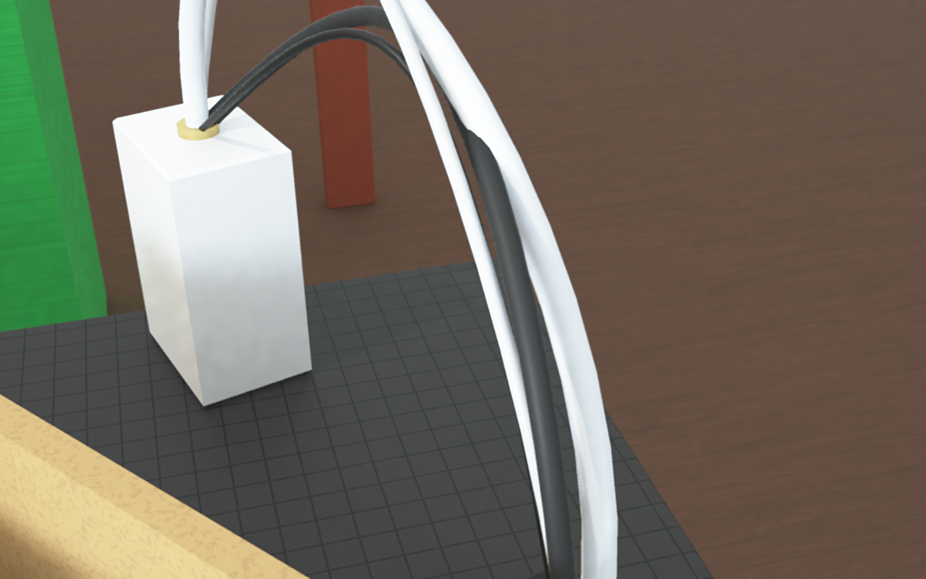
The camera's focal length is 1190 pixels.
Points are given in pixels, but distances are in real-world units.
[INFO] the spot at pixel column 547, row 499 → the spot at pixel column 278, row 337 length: 28.8 cm.
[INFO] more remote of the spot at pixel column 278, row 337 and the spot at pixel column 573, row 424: The spot at pixel column 278, row 337.
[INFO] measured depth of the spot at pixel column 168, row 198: 54.9 cm.
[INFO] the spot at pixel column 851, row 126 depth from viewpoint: 294.3 cm.
